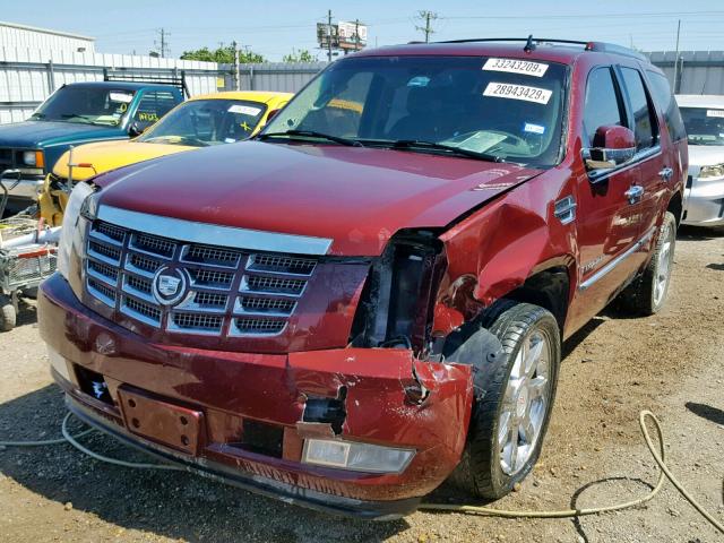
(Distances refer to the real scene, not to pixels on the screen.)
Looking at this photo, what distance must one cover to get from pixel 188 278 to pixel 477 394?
45.2 inches

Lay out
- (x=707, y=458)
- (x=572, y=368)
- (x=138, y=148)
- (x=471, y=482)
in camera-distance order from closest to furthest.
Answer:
1. (x=471, y=482)
2. (x=707, y=458)
3. (x=572, y=368)
4. (x=138, y=148)

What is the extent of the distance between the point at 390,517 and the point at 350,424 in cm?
42

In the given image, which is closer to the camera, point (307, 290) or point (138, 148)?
point (307, 290)

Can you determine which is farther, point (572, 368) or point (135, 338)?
point (572, 368)

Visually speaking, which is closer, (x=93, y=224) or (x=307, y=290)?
(x=307, y=290)

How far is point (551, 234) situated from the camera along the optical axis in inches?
123

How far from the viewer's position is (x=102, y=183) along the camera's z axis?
3172mm

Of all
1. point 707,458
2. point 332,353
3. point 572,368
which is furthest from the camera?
point 572,368

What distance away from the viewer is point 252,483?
252 centimetres

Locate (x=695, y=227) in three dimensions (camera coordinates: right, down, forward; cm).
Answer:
(487, -64, 1037)

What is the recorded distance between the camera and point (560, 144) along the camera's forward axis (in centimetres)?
351

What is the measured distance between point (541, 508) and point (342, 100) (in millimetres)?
2525

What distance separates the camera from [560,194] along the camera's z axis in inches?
129

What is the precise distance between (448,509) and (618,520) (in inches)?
28.2

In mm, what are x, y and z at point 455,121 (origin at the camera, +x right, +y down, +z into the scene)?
(493, -792, 3744)

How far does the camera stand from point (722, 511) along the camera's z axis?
10.2 ft

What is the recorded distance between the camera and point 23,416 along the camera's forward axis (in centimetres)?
376

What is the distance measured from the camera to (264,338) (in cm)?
243

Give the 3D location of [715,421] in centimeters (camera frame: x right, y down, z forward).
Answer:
(198, 84, 398)

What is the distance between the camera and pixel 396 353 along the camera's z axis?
7.74 ft

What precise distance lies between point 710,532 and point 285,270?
2.08 m

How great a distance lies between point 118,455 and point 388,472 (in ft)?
5.25
